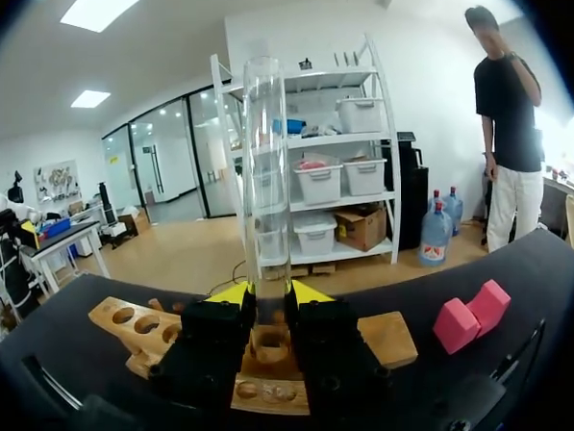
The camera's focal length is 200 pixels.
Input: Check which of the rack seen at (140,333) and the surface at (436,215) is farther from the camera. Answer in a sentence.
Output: Of the rack seen at (140,333) and the surface at (436,215), the more distant from the viewpoint is the surface at (436,215).
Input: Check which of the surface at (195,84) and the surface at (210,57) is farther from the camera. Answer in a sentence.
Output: Of the surface at (195,84) and the surface at (210,57), the more distant from the viewpoint is the surface at (195,84).
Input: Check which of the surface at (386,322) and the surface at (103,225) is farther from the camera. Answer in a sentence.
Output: Of the surface at (386,322) and the surface at (103,225), the more distant from the viewpoint is the surface at (103,225).
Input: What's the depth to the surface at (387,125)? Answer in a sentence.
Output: The camera's distance to the surface at (387,125) comes out to 1.17 m.
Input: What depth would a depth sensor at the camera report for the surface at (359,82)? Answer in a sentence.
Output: The estimated depth of the surface at (359,82) from the camera is 1.31 m.
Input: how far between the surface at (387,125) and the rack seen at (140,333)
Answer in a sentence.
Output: The real-world distance between the surface at (387,125) and the rack seen at (140,333) is approximately 1.50 m.
